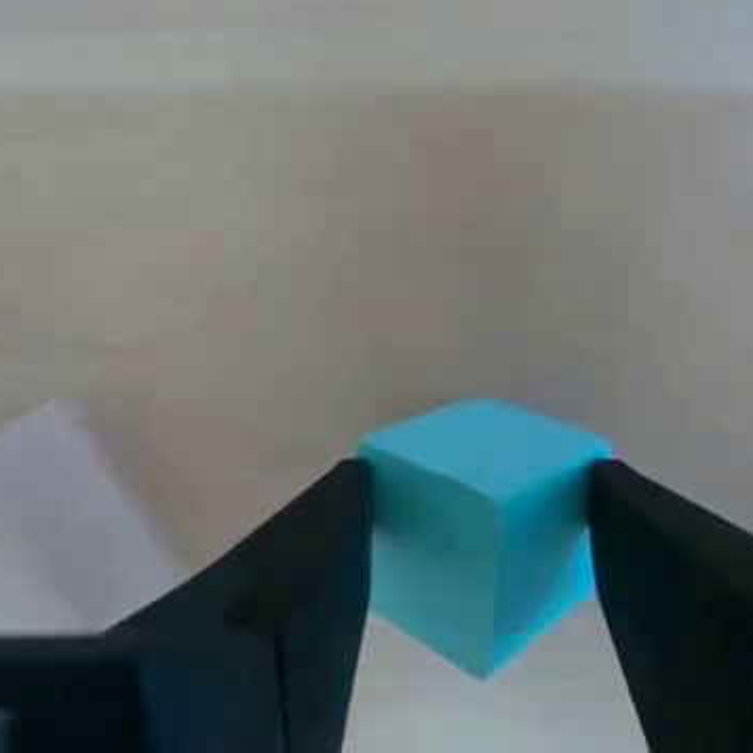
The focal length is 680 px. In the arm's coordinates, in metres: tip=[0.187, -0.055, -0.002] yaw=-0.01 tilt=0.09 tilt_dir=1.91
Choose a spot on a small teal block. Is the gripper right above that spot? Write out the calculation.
Small teal block: at (479, 467)
Spot straight below the gripper: (491, 485)
Gap right in the picture ≈ -0.002 m
Gap up in the picture ≈ 0.007 m
Picture right, in the arm's axes = (cos(yaw), sin(yaw)) = (cos(-0.01), sin(-0.01)) = (1.000, -0.010)
Picture up, in the arm's axes = (-sin(yaw), cos(yaw)) = (0.010, 1.000)
Move = gap right × picture right + gap up × picture up = -0.002 × (1.000, -0.010) + 0.007 × (0.010, 1.000) = (-0.002, 0.007) m
New position = tip + move = (0.187, -0.055) + (-0.002, 0.007) = (0.185, -0.048) m
Length of the move = √((-0.002)² + 0.007²) = 0.007 m
Lined up (within 0.02 m)? 0.007 < 0.02, so yes
